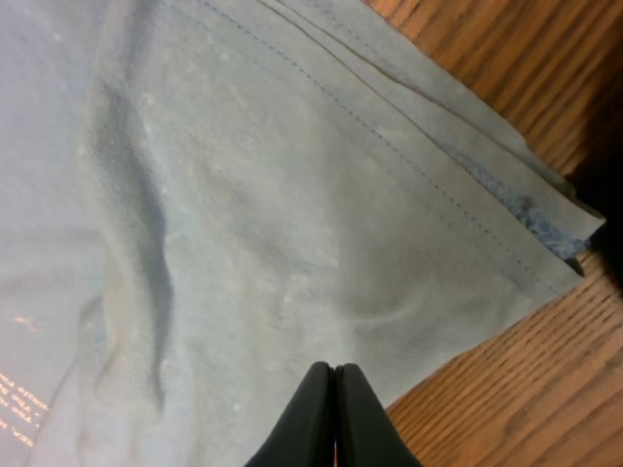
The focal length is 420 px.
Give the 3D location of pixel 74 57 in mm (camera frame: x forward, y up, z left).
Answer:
(149, 61, 82)

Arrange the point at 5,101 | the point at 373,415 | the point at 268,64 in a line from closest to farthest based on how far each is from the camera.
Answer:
the point at 373,415
the point at 268,64
the point at 5,101

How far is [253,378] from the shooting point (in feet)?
0.601

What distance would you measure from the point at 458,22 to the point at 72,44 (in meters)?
0.127

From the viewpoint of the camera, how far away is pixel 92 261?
18.1 centimetres

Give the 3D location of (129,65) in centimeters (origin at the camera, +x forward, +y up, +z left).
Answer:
(14.5, 5.7, 6.1)

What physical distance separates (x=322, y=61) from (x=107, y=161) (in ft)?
0.295

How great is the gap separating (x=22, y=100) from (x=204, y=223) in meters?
0.081

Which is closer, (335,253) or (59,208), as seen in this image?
(335,253)

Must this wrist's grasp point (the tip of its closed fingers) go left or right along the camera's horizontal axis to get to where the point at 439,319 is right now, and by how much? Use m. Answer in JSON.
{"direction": "right", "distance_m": 0.041}

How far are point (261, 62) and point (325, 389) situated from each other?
101mm

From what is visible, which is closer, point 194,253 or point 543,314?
point 543,314

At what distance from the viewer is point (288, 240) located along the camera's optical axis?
0.154 meters

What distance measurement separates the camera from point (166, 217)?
16.4 cm

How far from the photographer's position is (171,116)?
14.7 cm

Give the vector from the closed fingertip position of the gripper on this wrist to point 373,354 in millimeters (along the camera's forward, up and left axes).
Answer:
(68, -13, -19)

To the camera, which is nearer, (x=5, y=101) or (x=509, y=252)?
(x=509, y=252)

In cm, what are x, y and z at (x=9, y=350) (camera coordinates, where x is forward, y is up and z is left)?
(21.6, -5.8, 15.0)

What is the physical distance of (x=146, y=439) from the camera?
0.216 m

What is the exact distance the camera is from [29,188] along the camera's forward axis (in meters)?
0.175

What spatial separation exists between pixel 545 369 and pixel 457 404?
0.036m

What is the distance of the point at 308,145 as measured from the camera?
0.139 m

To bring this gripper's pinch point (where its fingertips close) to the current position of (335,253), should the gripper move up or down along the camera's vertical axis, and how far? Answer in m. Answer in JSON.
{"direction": "up", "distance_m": 0.027}

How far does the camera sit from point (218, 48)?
5.31 inches

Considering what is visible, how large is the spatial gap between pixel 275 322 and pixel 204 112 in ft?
0.274

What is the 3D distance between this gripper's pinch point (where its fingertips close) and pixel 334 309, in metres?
0.066

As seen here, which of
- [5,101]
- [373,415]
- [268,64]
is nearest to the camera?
[373,415]
